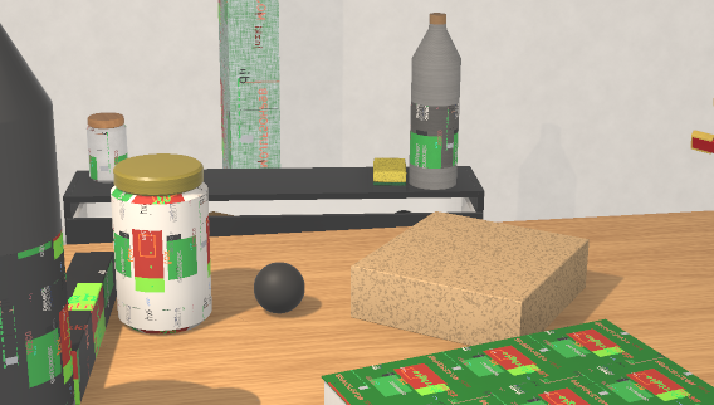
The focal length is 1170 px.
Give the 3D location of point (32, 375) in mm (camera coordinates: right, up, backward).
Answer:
(-194, -103, -698)

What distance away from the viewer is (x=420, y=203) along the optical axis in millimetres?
2185

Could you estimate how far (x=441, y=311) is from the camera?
0.921m

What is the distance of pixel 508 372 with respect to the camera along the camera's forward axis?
32.31 inches

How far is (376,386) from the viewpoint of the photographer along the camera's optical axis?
799 mm

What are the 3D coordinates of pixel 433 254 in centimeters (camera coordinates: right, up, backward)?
(6.4, -4.4, -97.7)

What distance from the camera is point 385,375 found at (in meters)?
0.815

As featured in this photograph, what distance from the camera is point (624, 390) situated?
31.38 inches

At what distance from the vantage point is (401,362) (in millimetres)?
834

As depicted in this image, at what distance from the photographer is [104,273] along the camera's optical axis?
94.3 centimetres

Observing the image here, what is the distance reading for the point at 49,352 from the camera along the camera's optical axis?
705mm
